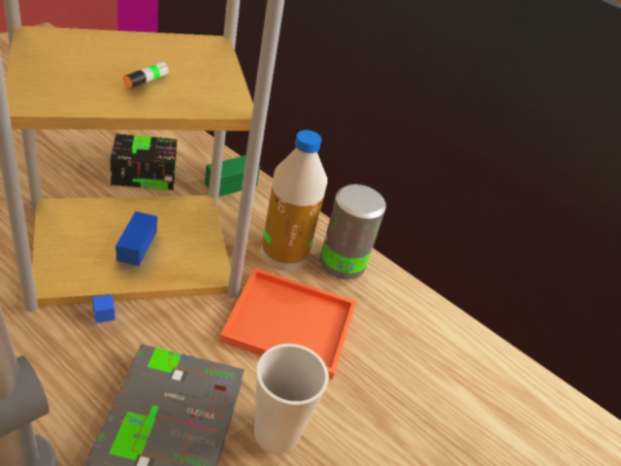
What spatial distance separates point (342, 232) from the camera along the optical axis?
33.19 inches

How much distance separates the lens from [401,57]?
1.12 metres

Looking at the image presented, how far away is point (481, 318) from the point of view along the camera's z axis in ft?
4.11

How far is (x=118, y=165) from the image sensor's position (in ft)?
3.07

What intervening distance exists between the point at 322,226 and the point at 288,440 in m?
0.38

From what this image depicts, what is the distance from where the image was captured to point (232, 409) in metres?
0.69

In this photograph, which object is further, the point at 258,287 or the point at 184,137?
the point at 184,137

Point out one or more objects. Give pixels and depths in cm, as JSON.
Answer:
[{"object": "tray", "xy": [288, 317], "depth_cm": 82.7}, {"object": "bottle", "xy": [294, 206], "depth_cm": 81.5}]

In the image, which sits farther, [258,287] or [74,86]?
[258,287]

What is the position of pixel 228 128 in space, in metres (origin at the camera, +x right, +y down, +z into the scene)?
(-0.084, -0.107, 0.670)

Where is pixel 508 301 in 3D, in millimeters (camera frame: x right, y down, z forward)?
(363, 125, 1194)

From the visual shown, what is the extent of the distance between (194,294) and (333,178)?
59.3 cm

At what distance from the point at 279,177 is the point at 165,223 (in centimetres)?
19.4

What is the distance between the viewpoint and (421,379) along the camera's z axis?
79.6cm

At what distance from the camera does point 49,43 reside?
0.71m

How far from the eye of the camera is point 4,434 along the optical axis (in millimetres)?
519

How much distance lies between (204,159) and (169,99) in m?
0.38

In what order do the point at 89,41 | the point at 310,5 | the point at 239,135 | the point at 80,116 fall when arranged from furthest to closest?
the point at 239,135 → the point at 310,5 → the point at 89,41 → the point at 80,116
